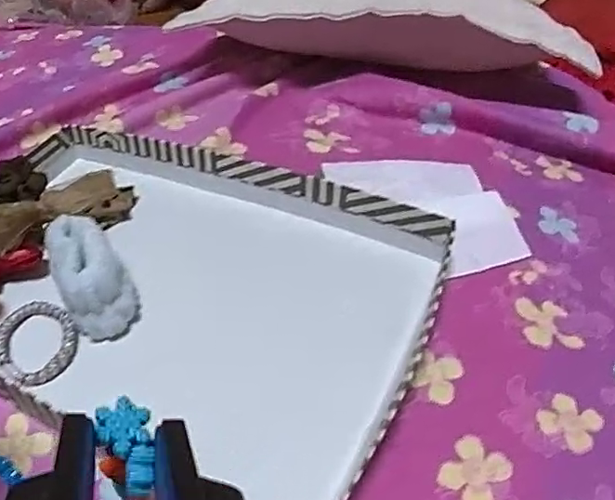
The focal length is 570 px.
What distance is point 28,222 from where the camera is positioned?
1.186 feet

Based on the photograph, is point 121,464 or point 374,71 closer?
point 121,464

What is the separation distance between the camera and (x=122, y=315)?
31.9cm

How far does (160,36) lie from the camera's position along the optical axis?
2.269ft

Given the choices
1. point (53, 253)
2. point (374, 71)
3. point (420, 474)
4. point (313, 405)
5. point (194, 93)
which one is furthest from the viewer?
point (374, 71)

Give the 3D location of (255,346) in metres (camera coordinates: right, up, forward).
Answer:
(-0.029, -0.055, 0.326)

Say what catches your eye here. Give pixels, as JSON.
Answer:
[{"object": "colourful crocheted bracelet", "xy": [123, 439]}]

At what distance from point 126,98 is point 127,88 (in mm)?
12

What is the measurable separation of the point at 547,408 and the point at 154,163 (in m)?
0.338

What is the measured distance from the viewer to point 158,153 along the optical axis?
0.435 meters

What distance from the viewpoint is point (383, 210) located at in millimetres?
382

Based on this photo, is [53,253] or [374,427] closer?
[374,427]

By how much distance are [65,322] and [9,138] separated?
263 millimetres

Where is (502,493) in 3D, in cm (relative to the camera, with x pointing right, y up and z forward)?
(11.0, -11.9, 26.6)

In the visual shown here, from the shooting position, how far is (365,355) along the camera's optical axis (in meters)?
0.326

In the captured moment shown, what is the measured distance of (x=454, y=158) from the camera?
0.494 m

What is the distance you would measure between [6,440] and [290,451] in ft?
0.508

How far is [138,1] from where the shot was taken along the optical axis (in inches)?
33.86
